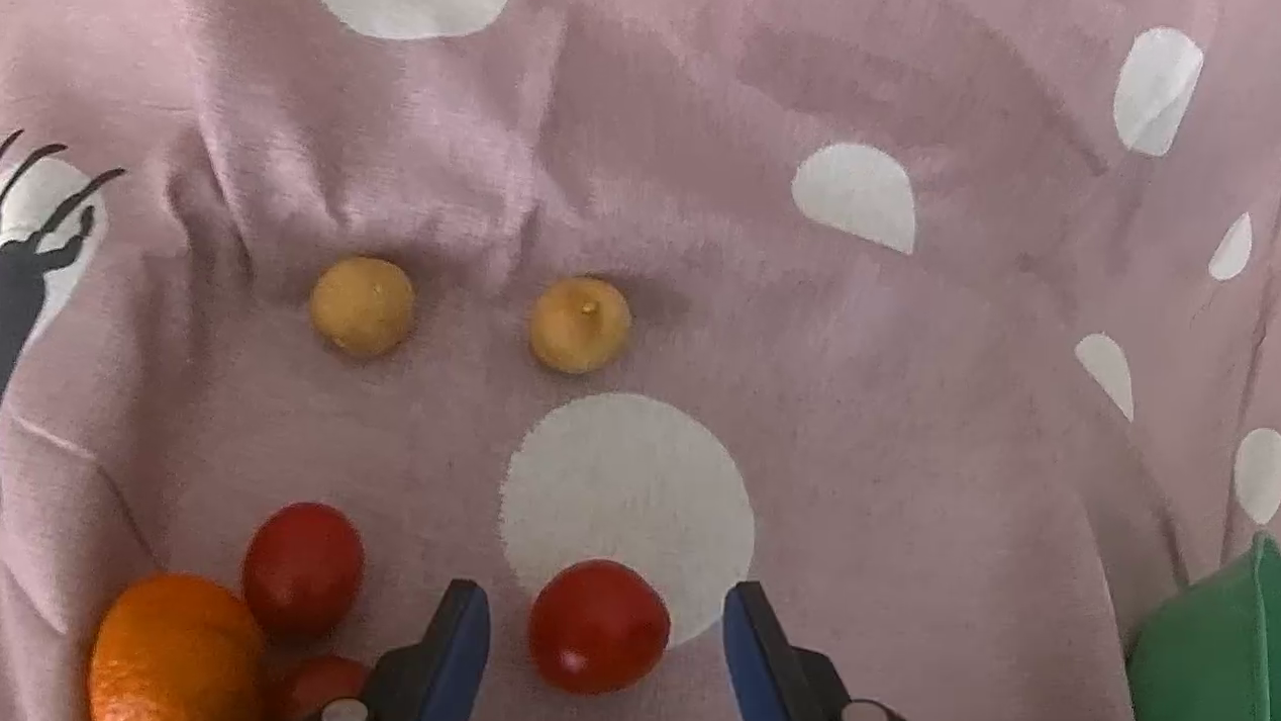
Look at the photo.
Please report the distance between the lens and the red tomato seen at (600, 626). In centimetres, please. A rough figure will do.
12 centimetres
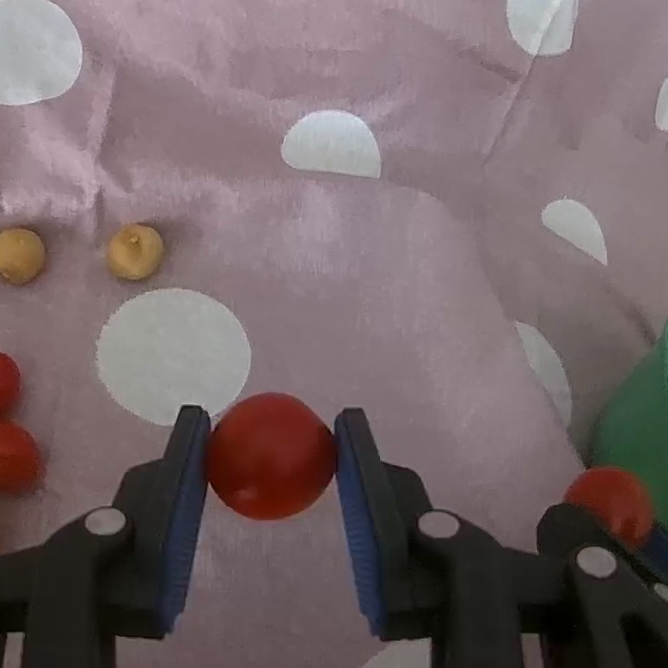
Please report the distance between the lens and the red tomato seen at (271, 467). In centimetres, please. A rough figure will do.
11 centimetres
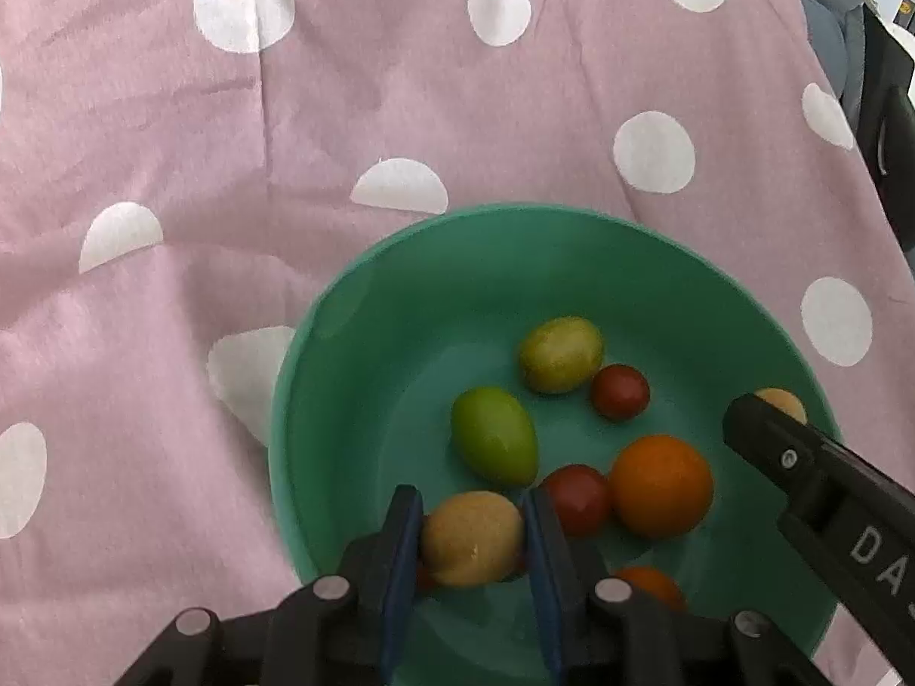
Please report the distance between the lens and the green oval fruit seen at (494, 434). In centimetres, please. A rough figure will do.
18 centimetres
